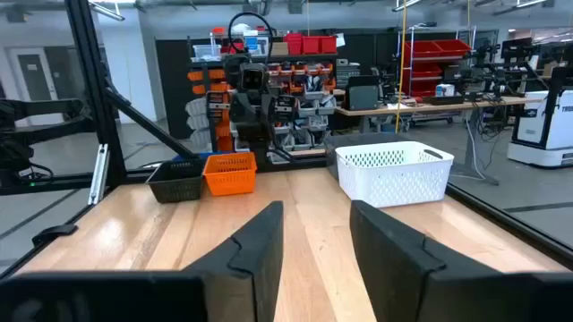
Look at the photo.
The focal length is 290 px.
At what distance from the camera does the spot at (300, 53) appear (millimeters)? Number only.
2214
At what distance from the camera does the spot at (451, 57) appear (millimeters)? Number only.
3845
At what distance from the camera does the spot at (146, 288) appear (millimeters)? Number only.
34
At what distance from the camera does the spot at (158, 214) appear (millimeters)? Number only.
559
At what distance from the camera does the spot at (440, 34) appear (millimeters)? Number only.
4597
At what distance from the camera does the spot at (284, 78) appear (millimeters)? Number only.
2326
